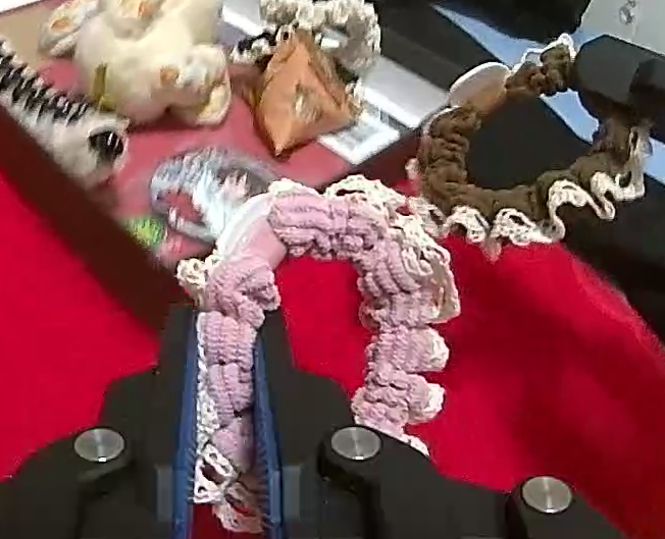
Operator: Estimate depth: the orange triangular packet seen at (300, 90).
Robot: Relative to the camera, the orange triangular packet seen at (300, 90) sits at a depth of 28.1cm.
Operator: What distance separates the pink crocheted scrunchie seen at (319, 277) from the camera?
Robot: From the viewpoint of this photo, the pink crocheted scrunchie seen at (319, 277) is 25.3cm away.
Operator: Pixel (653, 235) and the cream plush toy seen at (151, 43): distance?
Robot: The direct distance between pixel (653, 235) and the cream plush toy seen at (151, 43) works out to 27.8cm.
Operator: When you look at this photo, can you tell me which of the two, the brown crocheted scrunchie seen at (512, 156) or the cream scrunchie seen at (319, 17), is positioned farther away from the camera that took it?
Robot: In this photo, of the brown crocheted scrunchie seen at (512, 156) and the cream scrunchie seen at (319, 17), the more distant one is the brown crocheted scrunchie.
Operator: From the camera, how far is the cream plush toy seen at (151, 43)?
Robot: Looking through the camera, the cream plush toy seen at (151, 43) is about 25.7cm away.
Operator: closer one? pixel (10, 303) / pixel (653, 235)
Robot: Between pixel (10, 303) and pixel (653, 235), the one more in the foreground is pixel (10, 303).
